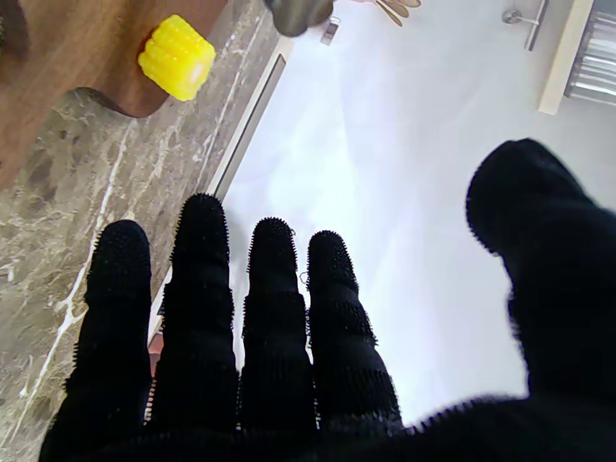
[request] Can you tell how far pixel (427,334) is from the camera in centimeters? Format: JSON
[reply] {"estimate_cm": 55.9}
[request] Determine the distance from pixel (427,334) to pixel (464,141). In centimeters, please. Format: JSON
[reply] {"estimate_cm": 31.9}
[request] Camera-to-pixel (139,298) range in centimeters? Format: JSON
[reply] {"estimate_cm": 9.2}
